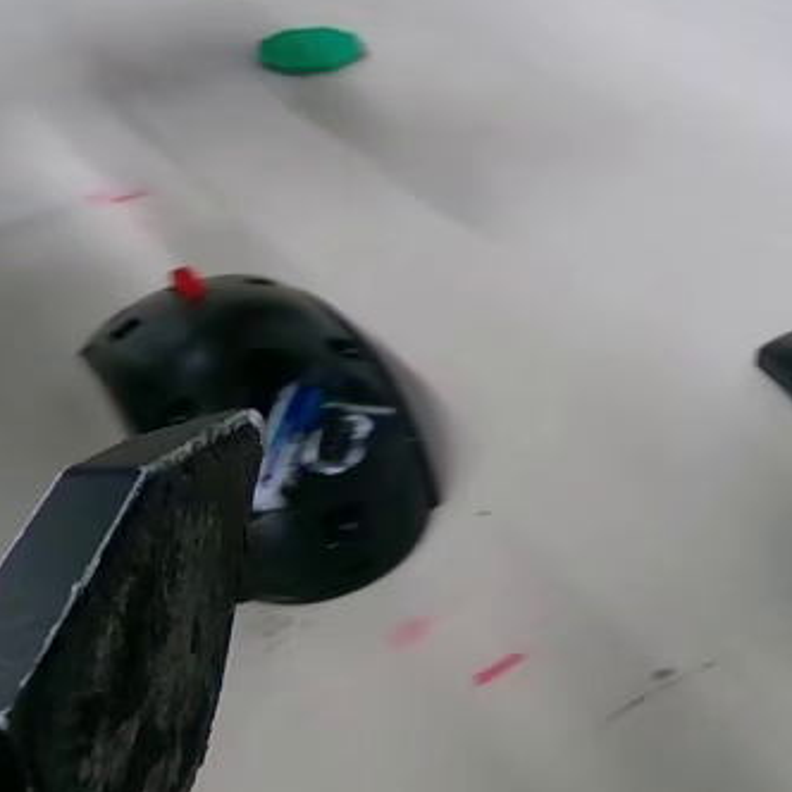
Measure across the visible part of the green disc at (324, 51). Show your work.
True size: about 5.0 cm
Edge pixels: (258, 51), (366, 51)
Size in the image = 366 - 258 = 108 px
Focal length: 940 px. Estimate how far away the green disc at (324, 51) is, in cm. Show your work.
Depth = focal length * true size / size in the image = 940 * 5.0 / 108 = 43.5 cm
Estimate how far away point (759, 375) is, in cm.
25.4
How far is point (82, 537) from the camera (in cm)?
6.6
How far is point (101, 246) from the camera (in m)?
0.307
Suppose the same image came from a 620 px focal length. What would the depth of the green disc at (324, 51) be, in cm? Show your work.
Depth = focal length * true size / size in the image = 620 * 5.0 / 108 = 28.7 cm
